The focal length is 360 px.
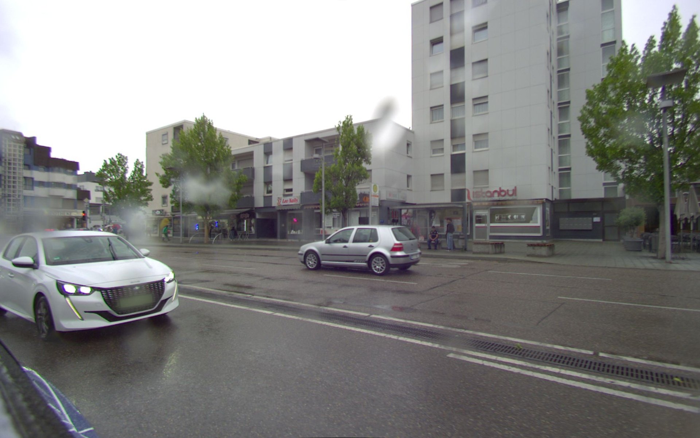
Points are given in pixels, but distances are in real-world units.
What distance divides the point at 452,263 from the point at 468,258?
6.37 ft

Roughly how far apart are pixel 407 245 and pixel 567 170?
89.7ft

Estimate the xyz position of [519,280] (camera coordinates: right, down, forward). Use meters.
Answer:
(4.18, 1.45, 8.68)

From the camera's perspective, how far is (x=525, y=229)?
2594 cm

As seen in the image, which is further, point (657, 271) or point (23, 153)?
point (23, 153)

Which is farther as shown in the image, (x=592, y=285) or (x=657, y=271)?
(x=657, y=271)

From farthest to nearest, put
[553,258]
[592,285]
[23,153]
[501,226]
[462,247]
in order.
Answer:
[23,153] > [501,226] > [462,247] > [553,258] > [592,285]

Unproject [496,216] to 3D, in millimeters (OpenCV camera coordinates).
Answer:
(11349, -49, 27137)

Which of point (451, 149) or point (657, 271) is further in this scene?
point (451, 149)

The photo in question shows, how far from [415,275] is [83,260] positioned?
759cm

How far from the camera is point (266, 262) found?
14409mm

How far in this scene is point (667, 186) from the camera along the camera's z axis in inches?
487

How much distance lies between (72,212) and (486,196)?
8261cm

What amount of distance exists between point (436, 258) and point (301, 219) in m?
22.5

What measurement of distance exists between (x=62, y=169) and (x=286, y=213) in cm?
6471

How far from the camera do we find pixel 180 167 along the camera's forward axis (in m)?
31.4

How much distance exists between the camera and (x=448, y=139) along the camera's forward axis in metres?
29.3

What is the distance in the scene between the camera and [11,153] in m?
64.7

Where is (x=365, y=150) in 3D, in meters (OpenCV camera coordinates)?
(1.30, -4.13, 23.04)

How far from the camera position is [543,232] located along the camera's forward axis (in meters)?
25.3

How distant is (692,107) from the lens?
43.8 ft

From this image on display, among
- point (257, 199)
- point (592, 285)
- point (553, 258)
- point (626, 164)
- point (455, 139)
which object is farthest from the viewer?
point (257, 199)

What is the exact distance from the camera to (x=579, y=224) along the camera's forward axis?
27.5 meters
